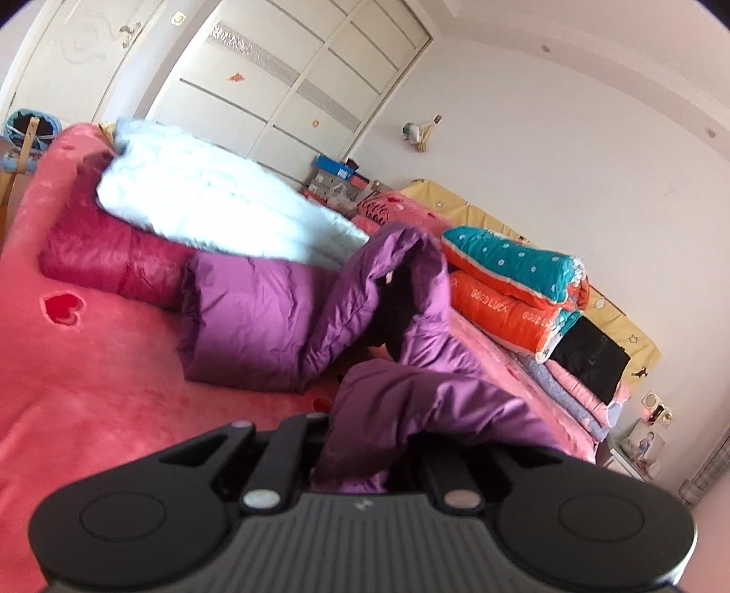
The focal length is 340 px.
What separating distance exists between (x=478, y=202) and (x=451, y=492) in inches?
83.65

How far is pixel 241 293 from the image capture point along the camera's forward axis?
0.915ft

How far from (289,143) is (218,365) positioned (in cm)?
229.9

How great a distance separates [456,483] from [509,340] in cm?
132.7

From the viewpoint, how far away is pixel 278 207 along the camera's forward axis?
0.373 m

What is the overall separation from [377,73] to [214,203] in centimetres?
259.2

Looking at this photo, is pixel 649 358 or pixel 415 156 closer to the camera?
pixel 649 358

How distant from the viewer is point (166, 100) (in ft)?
4.497

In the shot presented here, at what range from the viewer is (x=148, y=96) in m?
1.374

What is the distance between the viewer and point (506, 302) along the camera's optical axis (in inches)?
50.88

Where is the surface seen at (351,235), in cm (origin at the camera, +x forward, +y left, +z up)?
(48.9, 2.0, 12.9)

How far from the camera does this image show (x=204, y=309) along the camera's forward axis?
252 millimetres

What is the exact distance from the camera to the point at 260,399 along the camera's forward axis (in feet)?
0.983

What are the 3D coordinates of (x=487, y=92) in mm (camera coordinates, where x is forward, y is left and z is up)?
(1901, -869, 1649)

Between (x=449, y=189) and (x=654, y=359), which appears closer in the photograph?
(x=654, y=359)

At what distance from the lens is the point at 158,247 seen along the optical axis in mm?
273

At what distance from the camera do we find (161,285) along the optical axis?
278 mm

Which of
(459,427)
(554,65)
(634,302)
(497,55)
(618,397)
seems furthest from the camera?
(497,55)

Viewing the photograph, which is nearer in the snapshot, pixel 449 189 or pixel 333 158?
pixel 449 189

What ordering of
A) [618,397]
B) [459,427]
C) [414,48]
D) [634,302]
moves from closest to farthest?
[459,427], [618,397], [634,302], [414,48]

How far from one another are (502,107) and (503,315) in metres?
1.602

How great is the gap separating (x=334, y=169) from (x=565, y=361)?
190.8 centimetres

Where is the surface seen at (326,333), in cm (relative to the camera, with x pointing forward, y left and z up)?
(33.2, 3.9, -1.1)
